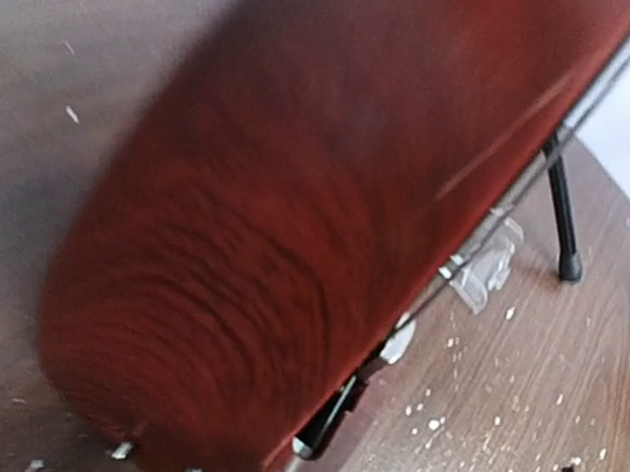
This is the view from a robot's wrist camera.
more remote of the spot at pixel (97, 313) and the spot at pixel (549, 290): the spot at pixel (549, 290)
estimated depth of the spot at pixel (199, 179): 3 inches
depth offset the spot at pixel (60, 398) relative to the spot at pixel (192, 94): 3 inches
camera depth of the spot at pixel (440, 376): 9 inches
spatial distance the spot at pixel (97, 313) to the spot at pixel (440, 376): 7 inches
viewer distance to the spot at pixel (290, 130): 2 inches
the spot at pixel (192, 94) → the spot at pixel (60, 398) length: 5 inches
